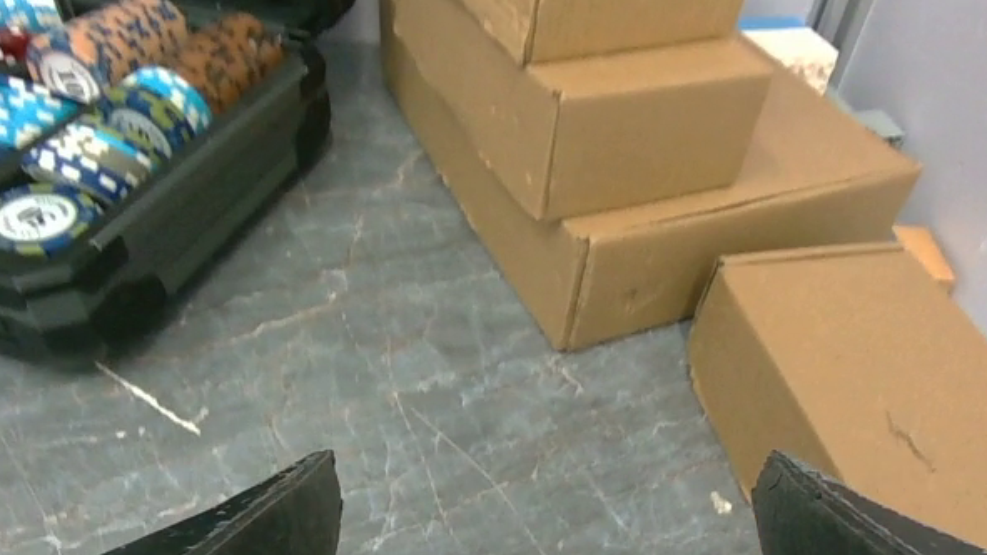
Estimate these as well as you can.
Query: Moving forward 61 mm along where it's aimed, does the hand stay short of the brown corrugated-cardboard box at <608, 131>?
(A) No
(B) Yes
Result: (B)
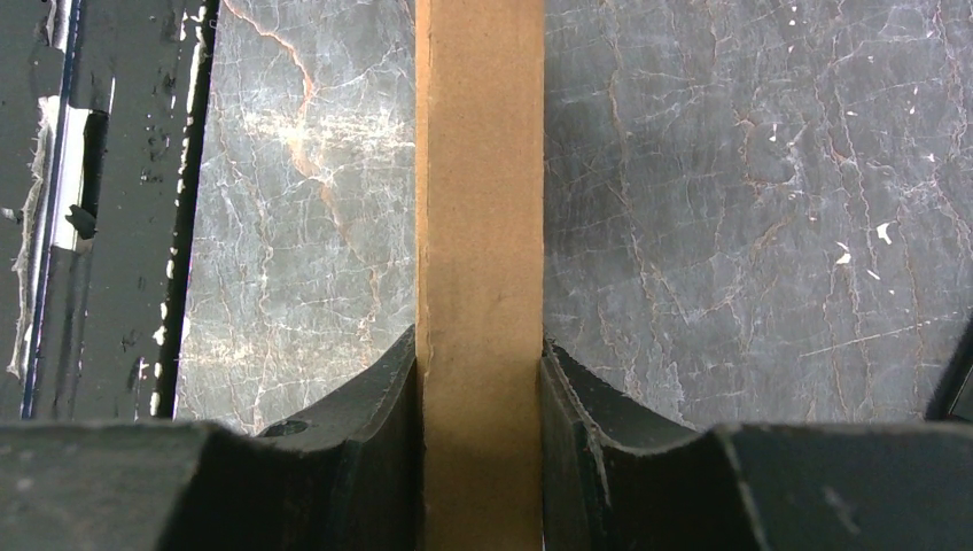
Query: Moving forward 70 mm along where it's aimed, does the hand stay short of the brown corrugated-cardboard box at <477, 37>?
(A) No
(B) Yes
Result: (A)
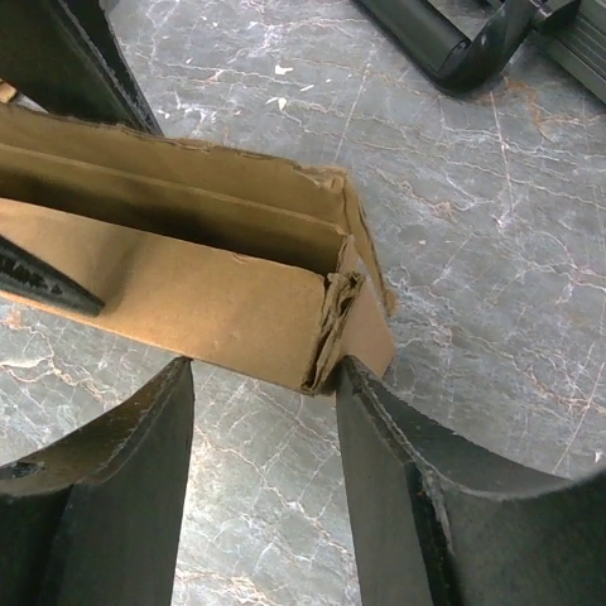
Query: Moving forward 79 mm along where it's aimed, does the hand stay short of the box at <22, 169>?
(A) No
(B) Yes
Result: (A)
